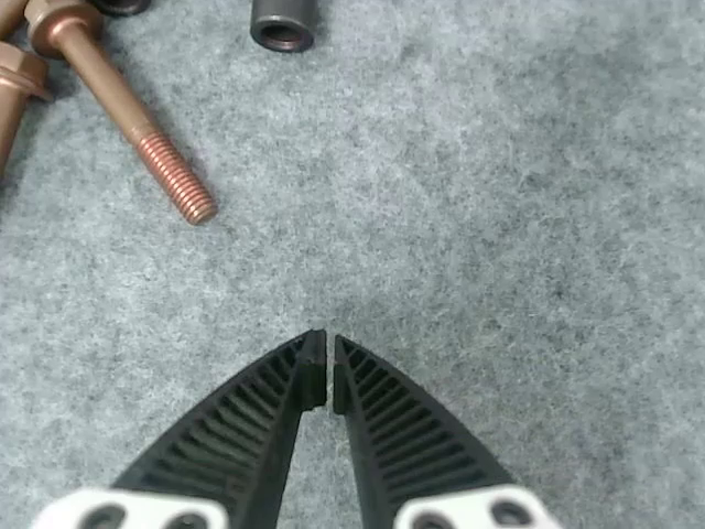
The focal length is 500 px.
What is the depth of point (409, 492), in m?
0.081
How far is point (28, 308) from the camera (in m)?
0.141
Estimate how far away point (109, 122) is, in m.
0.146
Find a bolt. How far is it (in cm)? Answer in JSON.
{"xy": [120, 111], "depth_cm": 13.7}
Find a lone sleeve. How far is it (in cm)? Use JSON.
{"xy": [283, 22], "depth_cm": 13.7}
